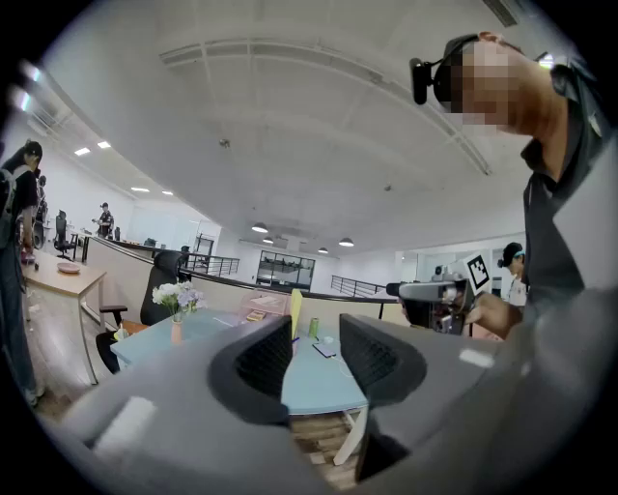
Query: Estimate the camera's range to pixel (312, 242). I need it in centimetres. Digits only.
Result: 763.6
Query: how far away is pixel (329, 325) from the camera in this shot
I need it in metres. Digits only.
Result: 1.202
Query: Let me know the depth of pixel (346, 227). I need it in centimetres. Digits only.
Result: 589.5
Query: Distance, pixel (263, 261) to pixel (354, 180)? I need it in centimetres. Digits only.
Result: 610.9
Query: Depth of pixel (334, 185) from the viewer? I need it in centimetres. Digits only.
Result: 367.6
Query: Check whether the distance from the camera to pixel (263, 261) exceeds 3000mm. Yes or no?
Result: yes
